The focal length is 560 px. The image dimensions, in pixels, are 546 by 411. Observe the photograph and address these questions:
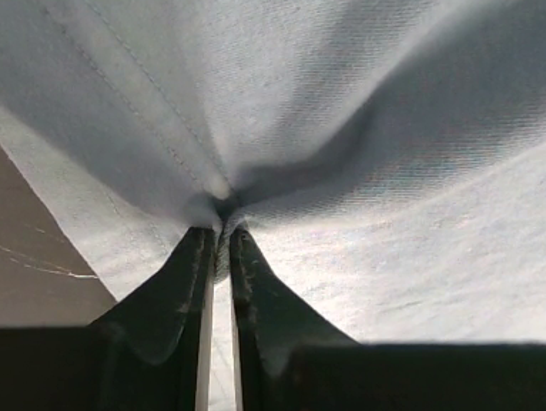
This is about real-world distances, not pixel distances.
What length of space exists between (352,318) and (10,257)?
126mm

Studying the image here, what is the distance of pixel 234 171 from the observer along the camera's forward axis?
0.142 meters

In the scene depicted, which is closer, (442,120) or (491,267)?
(442,120)

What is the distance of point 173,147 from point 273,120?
0.082 feet

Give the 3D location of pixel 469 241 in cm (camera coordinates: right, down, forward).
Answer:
(6.2, 1.1, 18.2)

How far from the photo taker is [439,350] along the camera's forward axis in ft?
0.114

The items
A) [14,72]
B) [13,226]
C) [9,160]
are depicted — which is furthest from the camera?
[13,226]

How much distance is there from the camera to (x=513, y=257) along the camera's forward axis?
194mm

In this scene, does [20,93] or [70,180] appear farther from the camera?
[70,180]

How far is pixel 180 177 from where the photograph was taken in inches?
5.53

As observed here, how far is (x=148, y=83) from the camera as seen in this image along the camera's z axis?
11.5cm

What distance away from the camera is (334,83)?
4.69 inches

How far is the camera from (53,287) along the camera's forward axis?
0.178m

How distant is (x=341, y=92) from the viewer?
12.2cm

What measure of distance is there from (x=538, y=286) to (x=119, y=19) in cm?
18.0

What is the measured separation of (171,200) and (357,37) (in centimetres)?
6.6

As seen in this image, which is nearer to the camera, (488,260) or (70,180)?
(70,180)

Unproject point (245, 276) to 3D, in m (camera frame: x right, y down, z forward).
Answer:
(-0.005, 0.013, 0.106)

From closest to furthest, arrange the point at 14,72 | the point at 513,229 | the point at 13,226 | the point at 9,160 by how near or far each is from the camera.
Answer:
the point at 14,72 → the point at 9,160 → the point at 13,226 → the point at 513,229

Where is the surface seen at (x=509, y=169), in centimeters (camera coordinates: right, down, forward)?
(6.3, -1.0, 15.3)

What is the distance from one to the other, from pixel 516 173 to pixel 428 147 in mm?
37

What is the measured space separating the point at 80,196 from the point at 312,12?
7.6cm

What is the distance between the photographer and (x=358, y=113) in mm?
129
